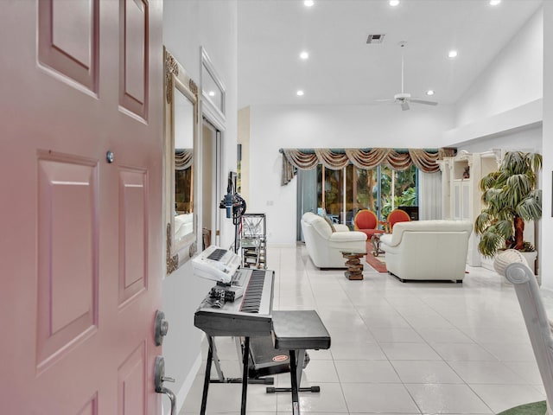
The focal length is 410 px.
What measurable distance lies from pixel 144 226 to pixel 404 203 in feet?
34.6

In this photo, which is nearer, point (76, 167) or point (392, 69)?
point (76, 167)

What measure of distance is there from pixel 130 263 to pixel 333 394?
7.15 ft

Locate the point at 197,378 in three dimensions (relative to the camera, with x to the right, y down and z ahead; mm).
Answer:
(-557, 1202, 2912)

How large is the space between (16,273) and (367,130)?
10.3 meters

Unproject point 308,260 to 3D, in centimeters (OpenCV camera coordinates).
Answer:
(63, 106, 827)

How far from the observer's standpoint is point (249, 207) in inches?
406

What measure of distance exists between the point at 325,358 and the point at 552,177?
13.7 ft

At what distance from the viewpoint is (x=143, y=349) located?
102 centimetres

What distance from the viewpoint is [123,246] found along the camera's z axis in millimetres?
884

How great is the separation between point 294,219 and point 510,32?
5.85m

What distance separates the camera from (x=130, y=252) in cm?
93

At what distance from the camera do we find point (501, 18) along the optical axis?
270 inches

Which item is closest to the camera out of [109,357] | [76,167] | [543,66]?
[76,167]

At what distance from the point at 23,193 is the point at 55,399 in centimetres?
31

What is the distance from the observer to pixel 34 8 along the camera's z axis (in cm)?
55

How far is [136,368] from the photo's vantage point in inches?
38.0

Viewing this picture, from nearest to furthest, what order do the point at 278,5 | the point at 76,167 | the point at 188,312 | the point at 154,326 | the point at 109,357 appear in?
1. the point at 76,167
2. the point at 109,357
3. the point at 154,326
4. the point at 188,312
5. the point at 278,5

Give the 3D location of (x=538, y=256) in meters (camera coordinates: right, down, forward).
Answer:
(4.29, 0.80, 6.76)

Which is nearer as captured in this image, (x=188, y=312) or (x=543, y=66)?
(x=188, y=312)

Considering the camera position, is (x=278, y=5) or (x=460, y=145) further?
(x=460, y=145)

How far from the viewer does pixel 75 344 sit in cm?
67

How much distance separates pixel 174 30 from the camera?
2299 mm
